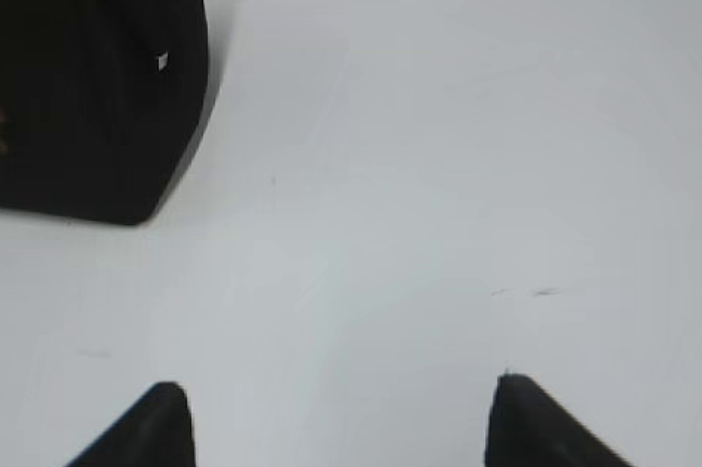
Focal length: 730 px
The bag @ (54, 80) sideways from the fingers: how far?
Should be 0.136 m left.
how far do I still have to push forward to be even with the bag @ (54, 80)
It's 0.269 m.
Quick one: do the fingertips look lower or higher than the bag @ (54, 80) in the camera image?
In the camera image, the fingertips appear lower than the bag @ (54, 80).
